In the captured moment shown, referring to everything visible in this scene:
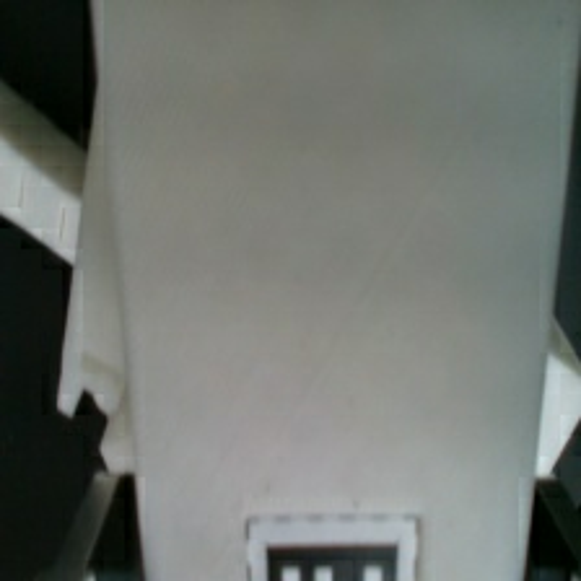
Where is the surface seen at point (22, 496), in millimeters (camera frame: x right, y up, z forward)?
(-192, -84, 288)

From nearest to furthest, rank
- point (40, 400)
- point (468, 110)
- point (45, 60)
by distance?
1. point (468, 110)
2. point (45, 60)
3. point (40, 400)

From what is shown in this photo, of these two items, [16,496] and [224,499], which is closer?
[224,499]

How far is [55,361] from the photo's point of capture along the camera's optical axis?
255 millimetres

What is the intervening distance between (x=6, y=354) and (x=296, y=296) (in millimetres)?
261

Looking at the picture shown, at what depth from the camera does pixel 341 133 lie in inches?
2.36

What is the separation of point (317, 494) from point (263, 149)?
3.3cm

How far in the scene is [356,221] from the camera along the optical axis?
6.2 centimetres

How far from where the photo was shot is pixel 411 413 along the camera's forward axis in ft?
0.219

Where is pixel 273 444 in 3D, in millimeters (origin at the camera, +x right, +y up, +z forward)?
(-3, -15, 68)

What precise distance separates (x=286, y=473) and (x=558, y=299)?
0.239 meters

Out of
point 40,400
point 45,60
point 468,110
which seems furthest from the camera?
point 40,400

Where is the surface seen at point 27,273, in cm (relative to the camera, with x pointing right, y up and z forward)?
(-15.6, 0.4, 24.0)

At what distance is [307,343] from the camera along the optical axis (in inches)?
2.56

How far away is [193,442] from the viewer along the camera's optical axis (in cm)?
6.8

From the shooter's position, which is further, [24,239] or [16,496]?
[16,496]

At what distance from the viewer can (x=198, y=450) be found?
0.224 ft

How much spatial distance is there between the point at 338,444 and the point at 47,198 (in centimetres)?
19.0

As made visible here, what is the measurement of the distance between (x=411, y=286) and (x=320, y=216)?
0.015 m

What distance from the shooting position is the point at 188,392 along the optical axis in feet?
0.219

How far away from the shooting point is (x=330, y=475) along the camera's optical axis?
6.8 centimetres

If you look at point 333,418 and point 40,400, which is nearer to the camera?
point 333,418

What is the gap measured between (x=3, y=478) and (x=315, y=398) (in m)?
0.304
